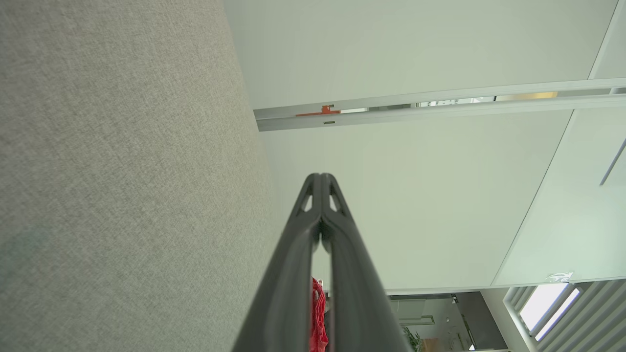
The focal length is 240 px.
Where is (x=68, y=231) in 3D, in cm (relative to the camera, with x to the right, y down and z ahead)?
(-13.4, 3.5, 12.4)

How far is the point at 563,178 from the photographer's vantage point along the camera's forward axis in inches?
28.69

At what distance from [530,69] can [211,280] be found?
838mm

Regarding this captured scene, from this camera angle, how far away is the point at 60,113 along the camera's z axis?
0.399ft

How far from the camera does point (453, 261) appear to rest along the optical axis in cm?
97.6

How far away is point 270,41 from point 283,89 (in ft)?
0.426

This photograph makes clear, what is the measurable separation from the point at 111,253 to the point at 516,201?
3.449ft

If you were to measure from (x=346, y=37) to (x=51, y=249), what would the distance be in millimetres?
661

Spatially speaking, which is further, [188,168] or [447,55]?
[447,55]

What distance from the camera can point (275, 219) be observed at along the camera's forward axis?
48.1 centimetres

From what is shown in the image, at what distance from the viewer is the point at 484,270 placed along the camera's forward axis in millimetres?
1020

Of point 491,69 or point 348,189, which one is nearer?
point 491,69

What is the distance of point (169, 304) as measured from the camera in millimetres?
191

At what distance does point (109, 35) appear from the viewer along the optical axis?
5.92 inches

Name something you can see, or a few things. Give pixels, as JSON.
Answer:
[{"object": "garment", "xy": [318, 315]}]

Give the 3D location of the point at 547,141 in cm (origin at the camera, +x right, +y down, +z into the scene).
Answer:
(70.4, -8.0, 68.2)

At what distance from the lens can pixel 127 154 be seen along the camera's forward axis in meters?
0.161

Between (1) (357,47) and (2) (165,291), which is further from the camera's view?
(1) (357,47)
